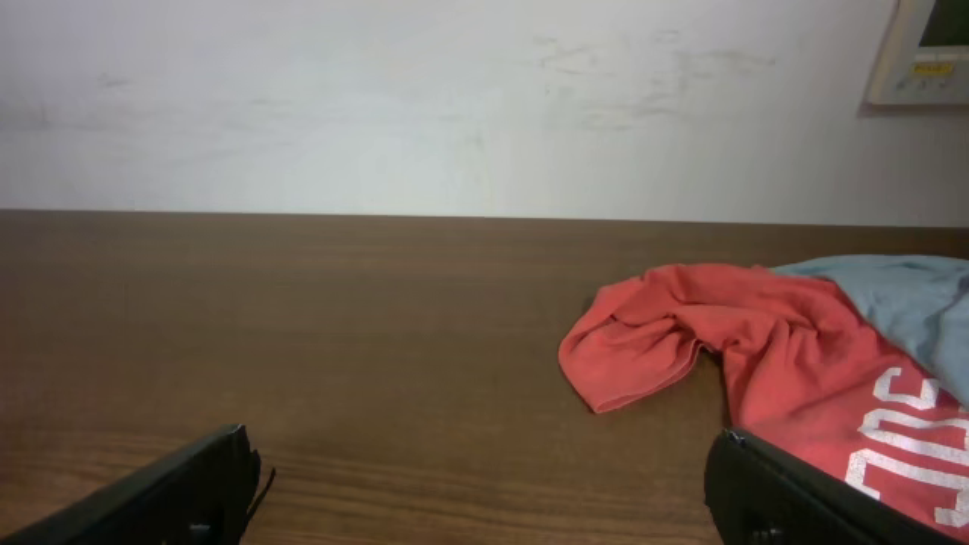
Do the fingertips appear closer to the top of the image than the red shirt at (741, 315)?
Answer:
No.
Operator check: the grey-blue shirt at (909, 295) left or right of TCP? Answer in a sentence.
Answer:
For alignment with the grey-blue shirt at (909, 295), the direction of travel is right.
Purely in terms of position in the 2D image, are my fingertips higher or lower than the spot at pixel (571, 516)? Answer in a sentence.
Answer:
The fingertips are higher in the 2D image.
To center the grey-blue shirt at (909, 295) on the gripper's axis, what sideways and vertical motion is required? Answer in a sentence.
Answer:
Aligning the claw with the grey-blue shirt at (909, 295) in gripper coordinates takes 29.2 cm to the right and 8.2 cm down.
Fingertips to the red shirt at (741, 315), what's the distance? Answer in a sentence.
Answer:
The distance separating the red shirt at (741, 315) from the fingertips is 33.5 cm.
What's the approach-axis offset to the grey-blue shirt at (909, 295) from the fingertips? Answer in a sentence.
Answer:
Along where the gripper points, the separation between its tips and the grey-blue shirt at (909, 295) is 22.7 cm.
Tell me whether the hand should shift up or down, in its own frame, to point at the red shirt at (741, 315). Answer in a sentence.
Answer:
In the tool frame, the vertical direction toward the red shirt at (741, 315) is down.
